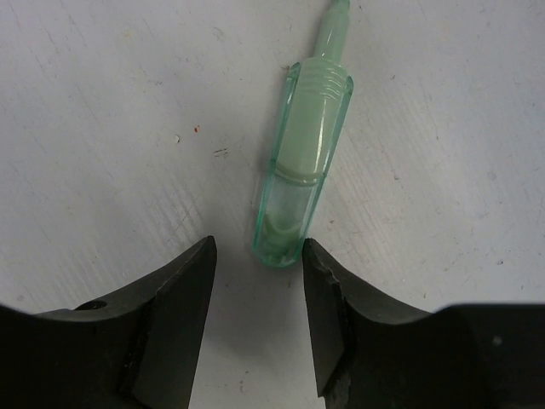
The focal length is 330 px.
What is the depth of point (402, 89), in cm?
14.2
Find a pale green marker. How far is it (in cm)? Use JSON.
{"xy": [318, 89], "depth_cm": 13.1}
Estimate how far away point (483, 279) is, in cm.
15.5
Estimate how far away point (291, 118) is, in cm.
13.2
